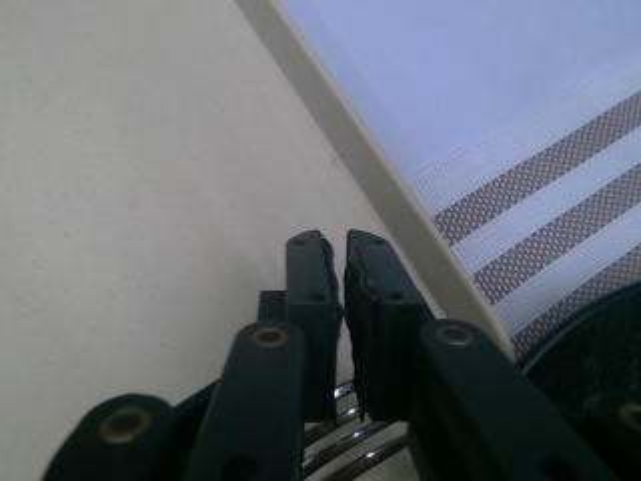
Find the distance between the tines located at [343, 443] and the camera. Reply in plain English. Roughly 10.1 cm.
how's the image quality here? It's a bit soft and grainy with dim, uneven lighting, but the main shapes are clear.
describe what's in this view A dark two-finger gripper is over a speckled off-white surface with a raised edge, with shiny metal fork-like prongs below the fingers, a striped woven material at right and part of a dark round object at lower right.
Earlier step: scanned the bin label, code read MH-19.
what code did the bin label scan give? The bin label read MH-19.
